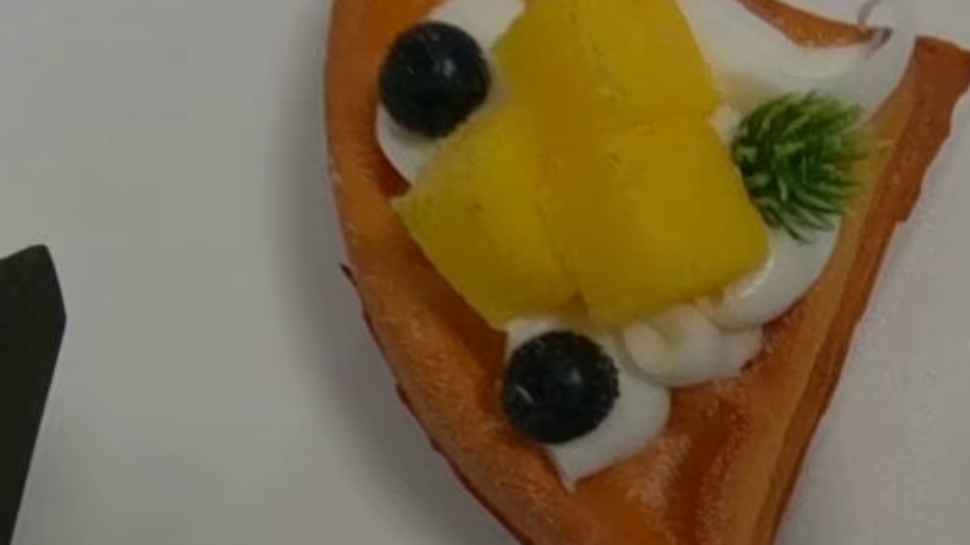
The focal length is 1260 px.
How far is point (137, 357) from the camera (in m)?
0.200
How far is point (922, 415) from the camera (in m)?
0.174
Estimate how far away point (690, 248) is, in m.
0.140
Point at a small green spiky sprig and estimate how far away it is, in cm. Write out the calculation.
Pixel: (801, 160)
Opposite edges: (770, 227), (822, 94)
Size in pixels = sqrt((822 - 770)^2 + (227 - 94)^2) = 143 px
Real size: about 1.7 cm
Distance = focal length * real size / size in pixels = 1260 * 1.7 / 143 = 15.0 cm
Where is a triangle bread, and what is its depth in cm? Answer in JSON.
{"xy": [624, 248], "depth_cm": 13.9}
